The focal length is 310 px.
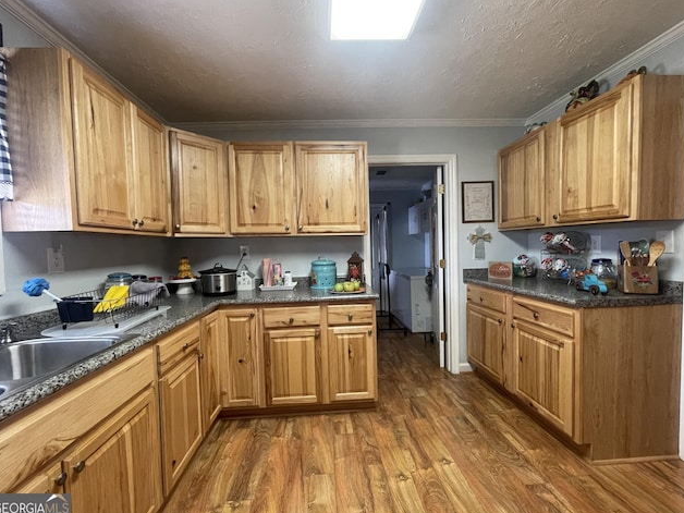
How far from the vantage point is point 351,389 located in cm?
222

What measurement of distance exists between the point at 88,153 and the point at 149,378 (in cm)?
102

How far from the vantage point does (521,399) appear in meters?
2.15

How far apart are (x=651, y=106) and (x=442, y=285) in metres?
1.87

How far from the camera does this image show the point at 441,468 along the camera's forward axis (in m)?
1.67

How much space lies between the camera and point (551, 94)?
239cm

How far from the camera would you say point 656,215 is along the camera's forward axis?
5.37 feet

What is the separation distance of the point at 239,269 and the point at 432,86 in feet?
6.96

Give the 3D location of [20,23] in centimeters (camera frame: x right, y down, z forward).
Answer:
(-151, -109, 144)

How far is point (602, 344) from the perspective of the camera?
1662mm

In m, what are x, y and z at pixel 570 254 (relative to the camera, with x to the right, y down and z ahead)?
(1.79, -0.02, 2.41)

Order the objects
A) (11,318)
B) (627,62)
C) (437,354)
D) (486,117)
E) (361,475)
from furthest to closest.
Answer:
(437,354)
(486,117)
(627,62)
(361,475)
(11,318)

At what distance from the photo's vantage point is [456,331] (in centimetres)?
293

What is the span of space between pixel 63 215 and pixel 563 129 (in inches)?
112

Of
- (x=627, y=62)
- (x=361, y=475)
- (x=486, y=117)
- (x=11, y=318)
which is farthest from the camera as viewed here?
(x=486, y=117)

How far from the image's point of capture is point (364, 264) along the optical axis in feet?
9.12

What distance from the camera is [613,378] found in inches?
65.9

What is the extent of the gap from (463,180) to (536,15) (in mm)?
1457

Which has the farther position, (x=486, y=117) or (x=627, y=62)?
(x=486, y=117)

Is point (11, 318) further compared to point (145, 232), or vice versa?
point (145, 232)

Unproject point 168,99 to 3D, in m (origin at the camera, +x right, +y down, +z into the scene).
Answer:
(-1.30, -1.17, 2.29)

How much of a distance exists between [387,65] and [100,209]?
70.2 inches
